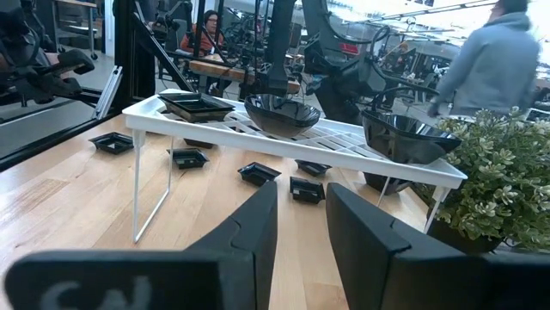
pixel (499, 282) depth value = 1.3 inches
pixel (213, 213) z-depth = 14.6 inches
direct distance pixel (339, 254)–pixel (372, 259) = 0.9 inches
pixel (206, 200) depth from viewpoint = 15.6 inches
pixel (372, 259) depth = 2.6 inches
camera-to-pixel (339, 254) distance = 3.5 inches
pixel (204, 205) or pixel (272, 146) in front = Pixel (272, 146)
